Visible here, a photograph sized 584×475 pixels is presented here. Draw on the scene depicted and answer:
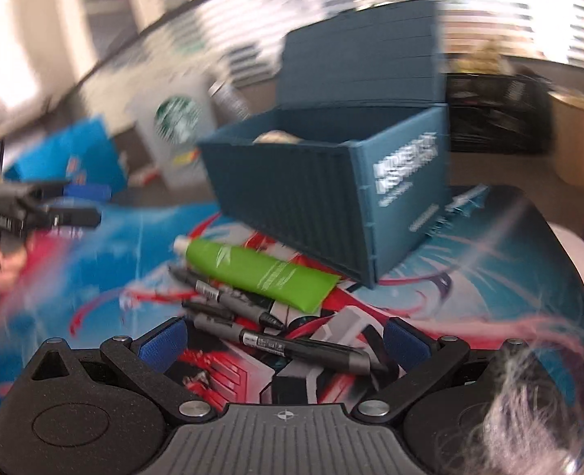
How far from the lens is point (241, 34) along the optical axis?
1.616ft

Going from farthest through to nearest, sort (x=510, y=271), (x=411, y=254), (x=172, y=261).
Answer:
(x=172, y=261)
(x=411, y=254)
(x=510, y=271)

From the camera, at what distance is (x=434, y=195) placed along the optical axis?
8.71 inches

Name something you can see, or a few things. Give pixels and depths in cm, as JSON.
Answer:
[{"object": "green tube", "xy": [259, 275], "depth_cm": 21.6}]

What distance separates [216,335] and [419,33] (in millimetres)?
281

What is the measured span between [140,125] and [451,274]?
491 mm

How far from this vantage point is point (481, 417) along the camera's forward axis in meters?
0.05

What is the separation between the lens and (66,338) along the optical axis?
0.719 ft

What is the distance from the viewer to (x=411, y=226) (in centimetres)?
20.7

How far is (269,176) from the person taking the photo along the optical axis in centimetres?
22.3

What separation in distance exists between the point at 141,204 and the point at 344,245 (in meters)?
0.43

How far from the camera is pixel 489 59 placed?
12.56 inches

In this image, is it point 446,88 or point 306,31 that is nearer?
point 306,31

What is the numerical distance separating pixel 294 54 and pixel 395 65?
143 mm

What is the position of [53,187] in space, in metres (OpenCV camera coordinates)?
(-0.273, -0.061, 0.266)

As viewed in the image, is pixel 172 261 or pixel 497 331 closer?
pixel 497 331

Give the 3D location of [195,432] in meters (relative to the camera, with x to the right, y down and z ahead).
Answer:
(-0.018, 0.037, 0.047)

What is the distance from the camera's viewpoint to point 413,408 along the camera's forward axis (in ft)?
0.18
